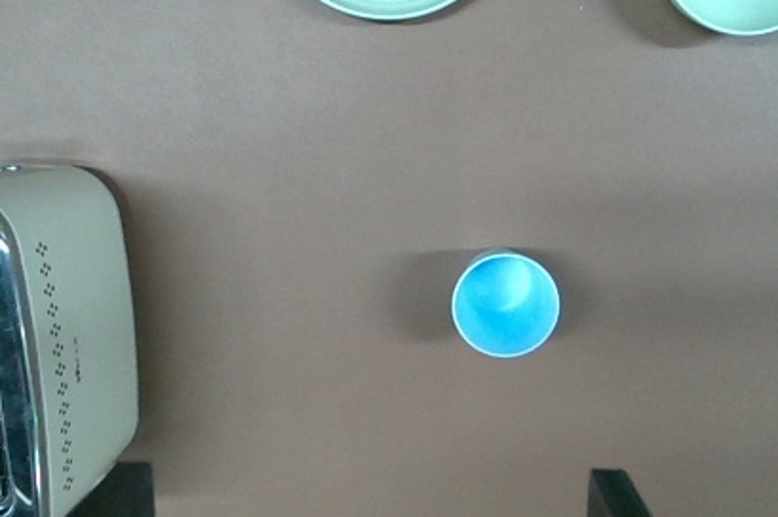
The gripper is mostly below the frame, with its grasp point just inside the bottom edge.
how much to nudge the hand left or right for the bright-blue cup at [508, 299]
Right by 8.3 centimeters
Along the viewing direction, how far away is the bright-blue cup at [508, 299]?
60.3 centimeters
